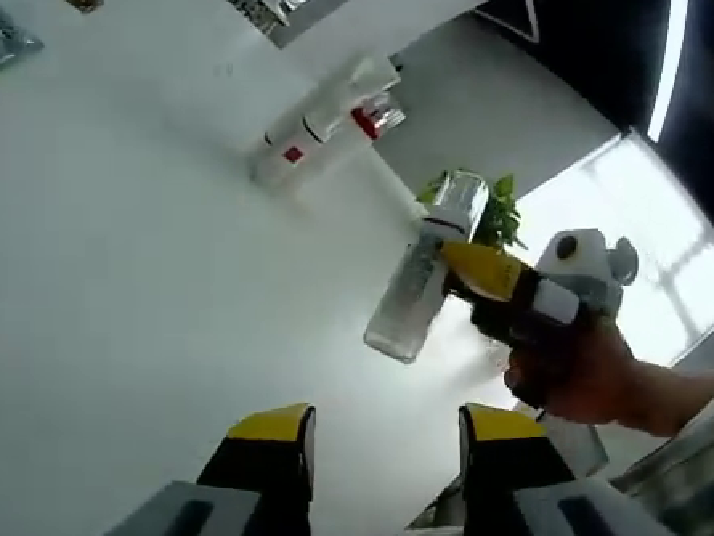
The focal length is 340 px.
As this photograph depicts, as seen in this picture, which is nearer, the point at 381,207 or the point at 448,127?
the point at 381,207

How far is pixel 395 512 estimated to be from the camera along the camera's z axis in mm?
216

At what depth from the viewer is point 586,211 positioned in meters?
2.067

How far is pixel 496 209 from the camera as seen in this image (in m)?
1.033

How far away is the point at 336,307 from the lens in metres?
0.343

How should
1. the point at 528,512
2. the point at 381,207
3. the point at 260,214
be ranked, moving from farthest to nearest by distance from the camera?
1. the point at 381,207
2. the point at 260,214
3. the point at 528,512

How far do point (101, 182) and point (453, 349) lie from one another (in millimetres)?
648

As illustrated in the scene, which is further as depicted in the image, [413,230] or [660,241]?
[660,241]

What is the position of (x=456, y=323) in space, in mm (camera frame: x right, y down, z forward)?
(249, 142, 823)

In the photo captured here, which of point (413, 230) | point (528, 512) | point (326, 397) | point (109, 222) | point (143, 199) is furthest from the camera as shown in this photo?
point (413, 230)

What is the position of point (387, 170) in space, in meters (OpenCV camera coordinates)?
(0.122, -0.396, 1.342)

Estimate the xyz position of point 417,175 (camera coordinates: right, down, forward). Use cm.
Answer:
(50.9, -77.6, 275.1)

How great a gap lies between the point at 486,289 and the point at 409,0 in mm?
2904

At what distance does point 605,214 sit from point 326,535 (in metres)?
2.654

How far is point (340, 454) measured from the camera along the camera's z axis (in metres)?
0.216

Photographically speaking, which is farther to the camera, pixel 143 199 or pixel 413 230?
pixel 413 230

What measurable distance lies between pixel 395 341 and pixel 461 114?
117.78 inches

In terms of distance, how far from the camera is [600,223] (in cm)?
199.6

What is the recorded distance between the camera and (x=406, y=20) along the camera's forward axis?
7.350ft

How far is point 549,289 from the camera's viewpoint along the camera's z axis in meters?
0.179

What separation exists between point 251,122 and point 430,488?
1.583ft

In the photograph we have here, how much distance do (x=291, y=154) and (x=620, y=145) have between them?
9.409ft

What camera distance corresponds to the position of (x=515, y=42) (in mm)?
2563
